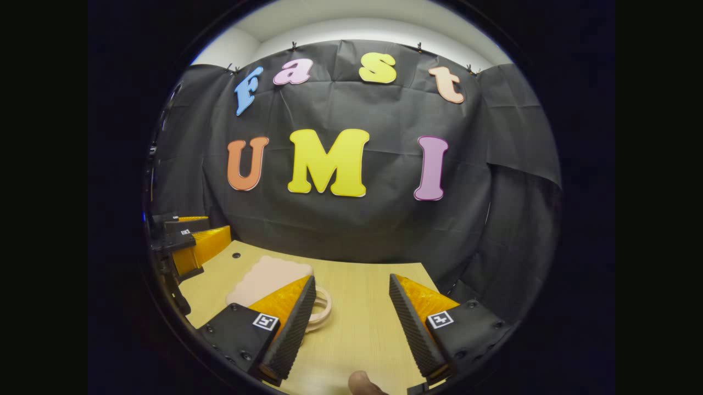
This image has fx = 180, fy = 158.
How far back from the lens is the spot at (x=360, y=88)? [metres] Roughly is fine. 0.62 metres.
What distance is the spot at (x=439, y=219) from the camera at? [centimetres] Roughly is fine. 78 centimetres.
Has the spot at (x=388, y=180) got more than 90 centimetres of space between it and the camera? No.
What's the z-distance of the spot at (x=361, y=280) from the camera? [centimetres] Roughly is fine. 71 centimetres.
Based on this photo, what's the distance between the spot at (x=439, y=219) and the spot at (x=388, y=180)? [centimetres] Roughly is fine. 33 centimetres.
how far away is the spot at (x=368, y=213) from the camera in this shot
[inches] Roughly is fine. 30 inches.
